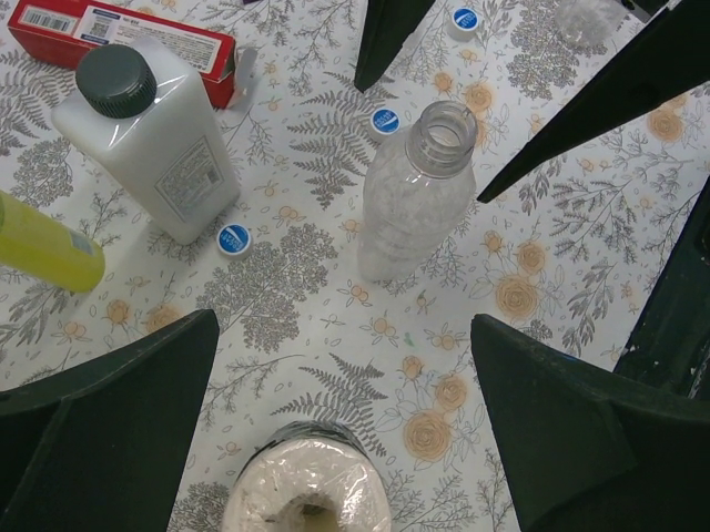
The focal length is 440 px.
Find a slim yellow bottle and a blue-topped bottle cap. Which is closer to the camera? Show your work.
Slim yellow bottle: at (38, 246), depth ~ 28.3 cm
Blue-topped bottle cap: at (233, 237), depth ~ 36.8 cm
Depths: 28.3 < 36.8
Closer: slim yellow bottle
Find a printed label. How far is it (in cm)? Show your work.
Location: (193, 177)
Edges: (168, 203), (213, 158)
Apparent size = sqrt((213 - 168)**2 + (203 - 158)**2) = 64 px
Physical size ~ 4.5 cm
Distance from the camera = focal length * physical size / apparent size = 440 * 4.5 / 64 = 30.9 cm
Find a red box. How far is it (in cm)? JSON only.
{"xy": [58, 30], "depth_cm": 37.0}
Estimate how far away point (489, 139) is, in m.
0.43
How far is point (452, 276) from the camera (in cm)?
39.4
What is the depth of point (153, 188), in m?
0.27
